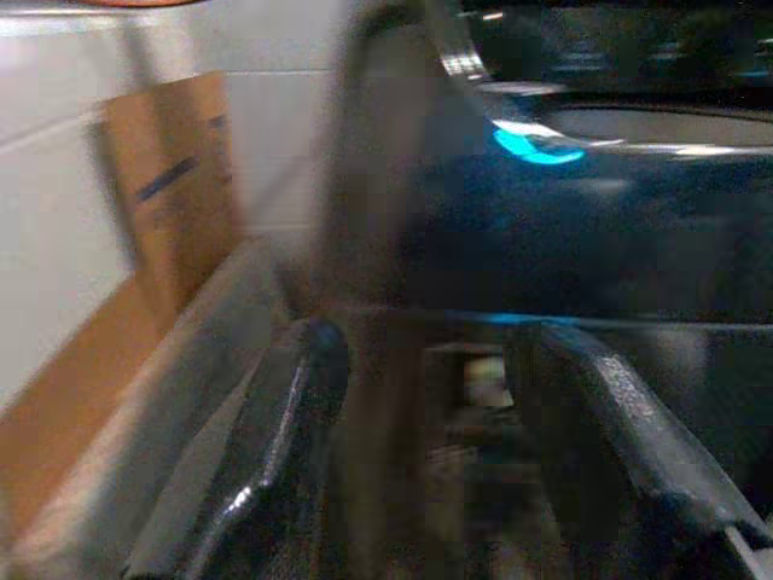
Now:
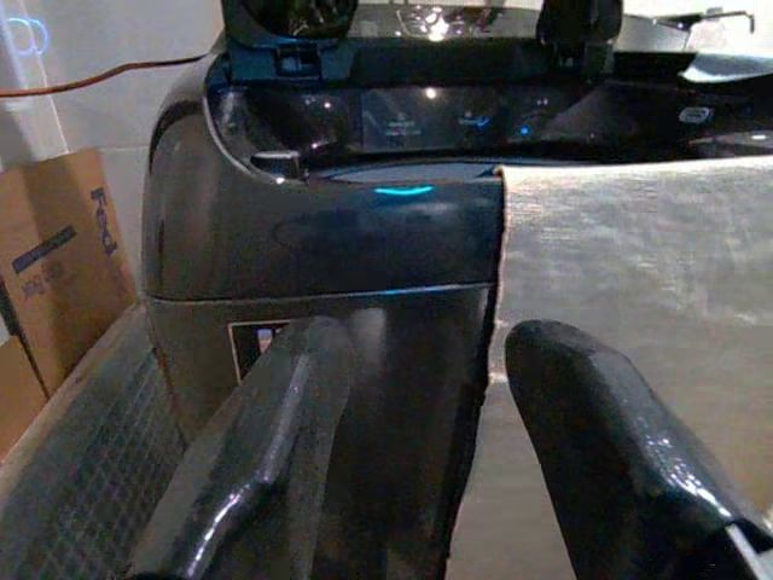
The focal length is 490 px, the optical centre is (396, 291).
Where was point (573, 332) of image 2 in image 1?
on the gripper
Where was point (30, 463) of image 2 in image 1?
[149, 406]
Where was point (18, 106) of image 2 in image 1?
[147, 22]
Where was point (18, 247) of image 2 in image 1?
[143, 176]
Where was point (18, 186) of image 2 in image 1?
[147, 110]
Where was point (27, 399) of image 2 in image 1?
[145, 335]
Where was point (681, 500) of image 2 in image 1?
on the gripper
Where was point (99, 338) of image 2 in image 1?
[211, 275]
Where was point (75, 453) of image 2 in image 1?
[188, 398]
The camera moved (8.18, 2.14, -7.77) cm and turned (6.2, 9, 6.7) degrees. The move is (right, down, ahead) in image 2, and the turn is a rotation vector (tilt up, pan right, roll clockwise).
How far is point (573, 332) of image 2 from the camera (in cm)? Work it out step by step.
Same point in image 1: it moves with the camera, so can't triangulate
Depth ~ 9.1 cm
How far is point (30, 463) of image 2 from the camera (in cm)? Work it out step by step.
Same point in image 1: (149, 406)
Lens distortion: small
Without the rotation = (149, 406) rotated by (-6.2, -9, -6.7) degrees = (53, 516)
Parallax in y = 516 - 463 = 53 px
Pixels from centre = 516 - 291 = 225 px
Depth = (focal length * move down - pixels from centre * move ahead) / parallax = (490 * 2.14 - 225 * (-7.77)) / 53 = (1048.6 - (-1748.25)) / 53 = 2796.85 / 53 = 52.8 cm
